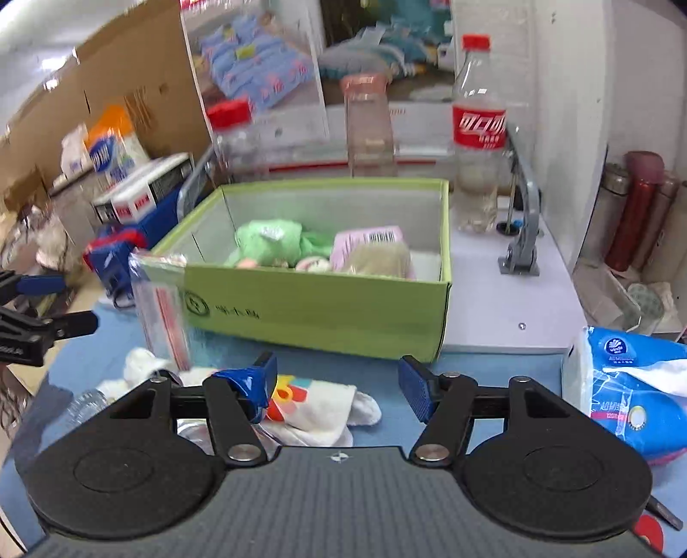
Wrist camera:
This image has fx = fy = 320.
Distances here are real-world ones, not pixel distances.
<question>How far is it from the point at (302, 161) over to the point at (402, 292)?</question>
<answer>about 30.5 centimeters</answer>
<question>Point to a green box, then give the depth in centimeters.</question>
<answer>(317, 309), 23.8 centimeters</answer>
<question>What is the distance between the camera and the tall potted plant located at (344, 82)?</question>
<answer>not found</answer>
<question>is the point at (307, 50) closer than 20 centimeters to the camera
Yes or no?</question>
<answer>no</answer>
